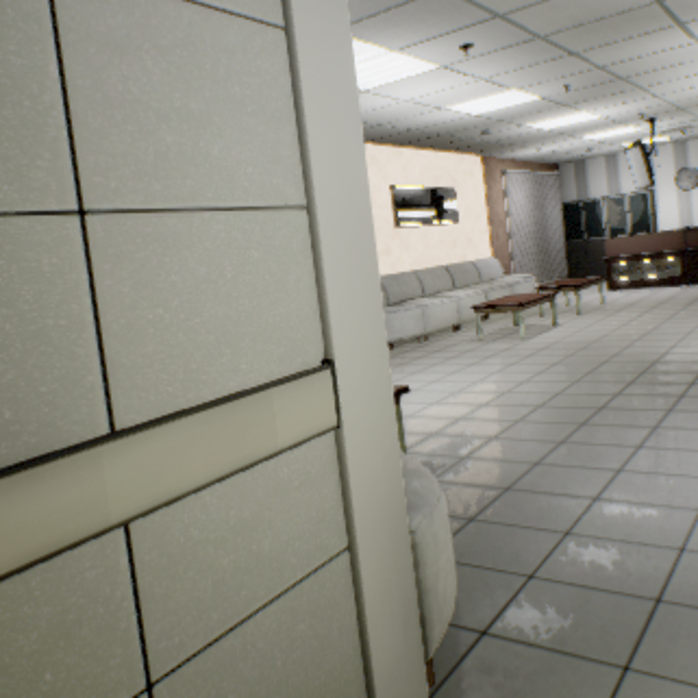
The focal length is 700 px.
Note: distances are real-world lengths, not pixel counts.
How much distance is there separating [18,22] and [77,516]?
912 millimetres

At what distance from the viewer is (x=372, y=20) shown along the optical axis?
537 centimetres

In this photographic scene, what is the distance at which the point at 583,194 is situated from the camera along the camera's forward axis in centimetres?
1917

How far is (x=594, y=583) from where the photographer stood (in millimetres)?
3045

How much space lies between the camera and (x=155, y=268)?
4.81 feet

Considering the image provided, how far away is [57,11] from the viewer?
1271mm

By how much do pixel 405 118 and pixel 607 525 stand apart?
7320mm

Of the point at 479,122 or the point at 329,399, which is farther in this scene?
the point at 479,122

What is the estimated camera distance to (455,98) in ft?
28.8

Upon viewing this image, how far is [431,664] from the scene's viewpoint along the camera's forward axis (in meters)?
2.45

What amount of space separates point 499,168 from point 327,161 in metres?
14.9

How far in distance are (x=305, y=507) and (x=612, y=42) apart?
22.6ft

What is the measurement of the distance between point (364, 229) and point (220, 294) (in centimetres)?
63

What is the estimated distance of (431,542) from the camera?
2383mm

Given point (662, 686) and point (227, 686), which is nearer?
point (227, 686)

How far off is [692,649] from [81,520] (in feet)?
7.25

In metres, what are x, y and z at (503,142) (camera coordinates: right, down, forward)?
(2.91, -4.00, 13.43)

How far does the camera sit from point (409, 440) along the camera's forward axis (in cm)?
553

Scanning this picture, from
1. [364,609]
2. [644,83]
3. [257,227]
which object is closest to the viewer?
[257,227]

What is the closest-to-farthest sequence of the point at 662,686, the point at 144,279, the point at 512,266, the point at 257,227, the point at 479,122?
the point at 144,279 → the point at 257,227 → the point at 662,686 → the point at 479,122 → the point at 512,266

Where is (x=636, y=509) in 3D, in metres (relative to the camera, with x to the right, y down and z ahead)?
(1.46, 0.81, 3.77)

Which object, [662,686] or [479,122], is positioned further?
[479,122]

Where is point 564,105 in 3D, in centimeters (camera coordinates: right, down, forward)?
(315, -364, 1041)
